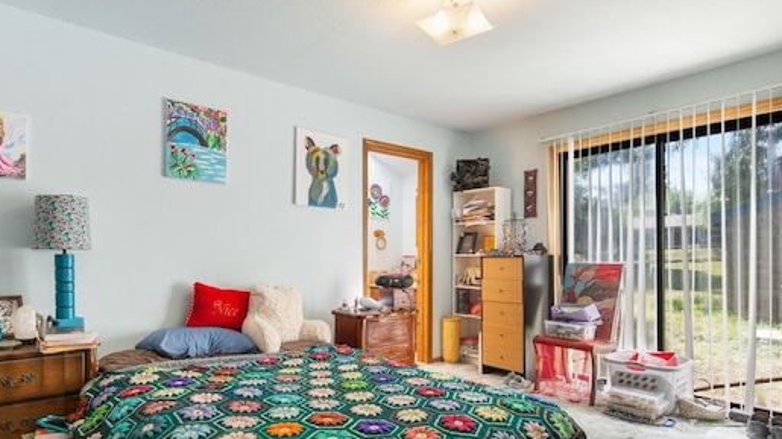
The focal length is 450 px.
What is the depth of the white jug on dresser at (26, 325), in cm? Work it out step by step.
Endpoints: (26, 304), (26, 341)
Physical size ≈ 19.0 cm
Apparent size = 341 - 304 = 37 px
Depth = focal length × physical size / apparent size = 450 × 19.0 / 37 = 231.1 cm
